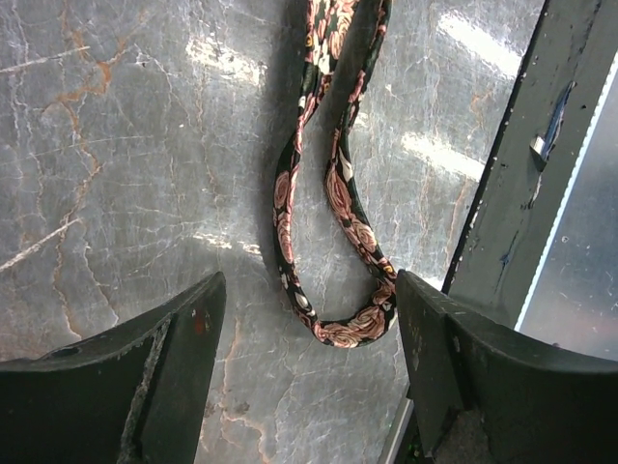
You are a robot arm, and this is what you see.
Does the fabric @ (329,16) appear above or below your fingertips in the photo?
In the photo, the fabric @ (329,16) is above the fingertips.

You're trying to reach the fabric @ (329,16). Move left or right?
Right, judging by the image.

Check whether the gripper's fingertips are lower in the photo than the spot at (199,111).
Yes.

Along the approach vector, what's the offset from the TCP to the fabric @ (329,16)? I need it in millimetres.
Around 162 mm forward.

